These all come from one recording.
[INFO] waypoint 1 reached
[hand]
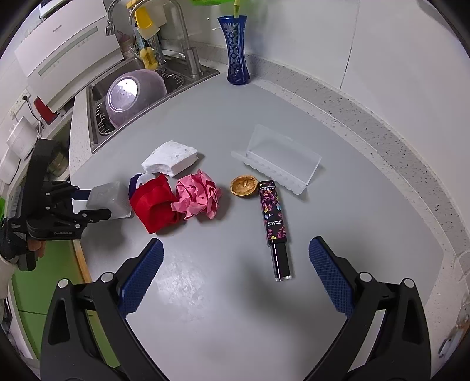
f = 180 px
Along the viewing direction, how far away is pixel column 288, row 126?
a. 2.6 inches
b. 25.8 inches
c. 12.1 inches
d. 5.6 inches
c
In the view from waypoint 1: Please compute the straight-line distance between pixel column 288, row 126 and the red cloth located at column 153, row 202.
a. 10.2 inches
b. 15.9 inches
a
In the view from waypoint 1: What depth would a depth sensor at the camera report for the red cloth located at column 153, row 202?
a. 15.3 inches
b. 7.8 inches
b
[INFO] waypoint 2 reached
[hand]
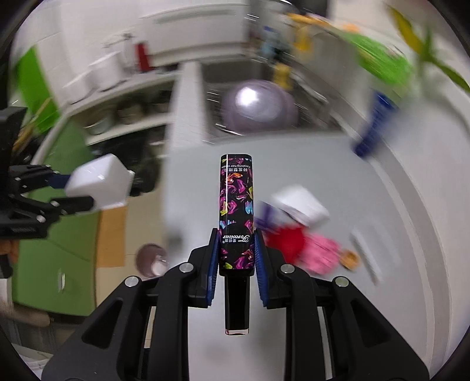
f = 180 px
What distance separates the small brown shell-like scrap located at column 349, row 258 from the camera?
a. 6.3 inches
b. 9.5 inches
b
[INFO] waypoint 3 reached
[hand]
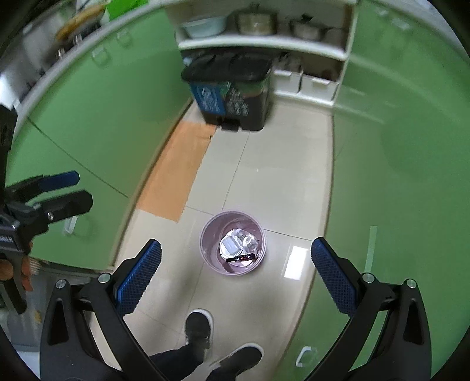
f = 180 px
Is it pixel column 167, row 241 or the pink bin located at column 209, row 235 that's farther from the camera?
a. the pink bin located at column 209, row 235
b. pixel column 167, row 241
b
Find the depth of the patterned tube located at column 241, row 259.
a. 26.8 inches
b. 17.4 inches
a
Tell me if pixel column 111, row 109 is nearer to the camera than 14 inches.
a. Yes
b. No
b
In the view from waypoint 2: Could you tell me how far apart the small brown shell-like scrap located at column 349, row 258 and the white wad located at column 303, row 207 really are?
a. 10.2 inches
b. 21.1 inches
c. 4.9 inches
c
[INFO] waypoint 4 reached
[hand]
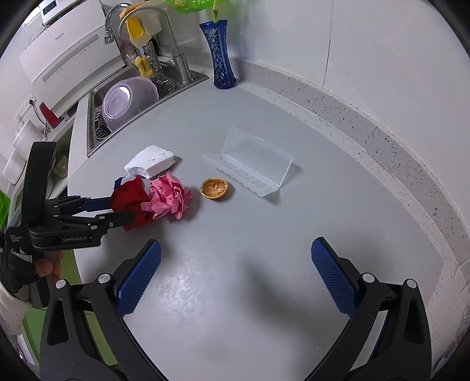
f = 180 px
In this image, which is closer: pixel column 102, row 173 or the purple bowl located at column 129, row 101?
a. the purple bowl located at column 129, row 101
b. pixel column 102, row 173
b
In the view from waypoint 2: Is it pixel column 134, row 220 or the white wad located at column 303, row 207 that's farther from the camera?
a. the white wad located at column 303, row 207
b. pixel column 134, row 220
b
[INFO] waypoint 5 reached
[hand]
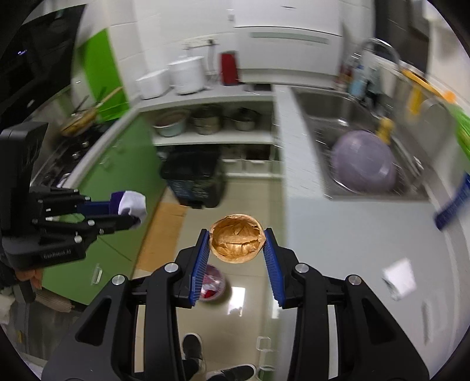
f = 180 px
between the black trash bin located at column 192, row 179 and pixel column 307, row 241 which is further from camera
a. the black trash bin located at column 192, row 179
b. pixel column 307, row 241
a
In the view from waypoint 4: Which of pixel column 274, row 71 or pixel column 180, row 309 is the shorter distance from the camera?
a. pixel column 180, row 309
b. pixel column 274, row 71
a
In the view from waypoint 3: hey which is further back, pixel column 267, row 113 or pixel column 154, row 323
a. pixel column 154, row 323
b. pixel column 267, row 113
b
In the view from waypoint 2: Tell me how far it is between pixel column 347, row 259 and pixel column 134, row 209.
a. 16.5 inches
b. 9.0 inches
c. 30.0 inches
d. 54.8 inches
d
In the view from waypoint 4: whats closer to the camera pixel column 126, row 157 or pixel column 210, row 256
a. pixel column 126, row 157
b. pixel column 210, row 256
b
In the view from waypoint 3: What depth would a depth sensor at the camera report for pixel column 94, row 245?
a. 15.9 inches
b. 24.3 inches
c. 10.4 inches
b
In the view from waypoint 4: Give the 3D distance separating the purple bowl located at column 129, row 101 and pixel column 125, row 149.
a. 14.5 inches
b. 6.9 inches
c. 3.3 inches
b
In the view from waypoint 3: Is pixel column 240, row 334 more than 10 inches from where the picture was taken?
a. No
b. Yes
b
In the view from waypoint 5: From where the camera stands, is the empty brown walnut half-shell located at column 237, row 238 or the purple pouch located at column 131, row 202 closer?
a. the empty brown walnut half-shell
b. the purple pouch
a
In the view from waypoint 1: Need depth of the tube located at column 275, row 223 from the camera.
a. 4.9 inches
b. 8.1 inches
b
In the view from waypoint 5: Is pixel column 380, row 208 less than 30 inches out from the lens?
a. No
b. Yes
b
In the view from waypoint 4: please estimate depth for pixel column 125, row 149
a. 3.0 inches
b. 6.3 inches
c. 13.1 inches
c
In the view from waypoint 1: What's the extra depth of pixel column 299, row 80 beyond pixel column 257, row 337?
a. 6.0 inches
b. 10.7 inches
a
